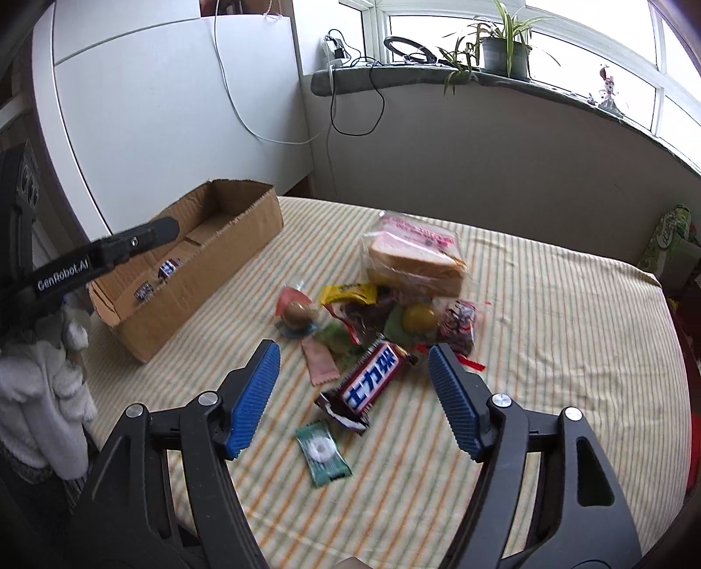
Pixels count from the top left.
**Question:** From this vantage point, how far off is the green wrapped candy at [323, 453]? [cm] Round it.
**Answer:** About 15 centimeters

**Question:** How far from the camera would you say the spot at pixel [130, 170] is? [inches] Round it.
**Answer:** About 12 inches

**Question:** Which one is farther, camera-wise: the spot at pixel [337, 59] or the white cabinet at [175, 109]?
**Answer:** The spot at pixel [337, 59]

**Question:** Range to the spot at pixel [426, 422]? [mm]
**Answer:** About 168 millimeters

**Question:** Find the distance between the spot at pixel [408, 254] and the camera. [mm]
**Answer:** About 209 millimeters

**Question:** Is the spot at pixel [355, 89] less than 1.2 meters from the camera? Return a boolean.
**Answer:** True

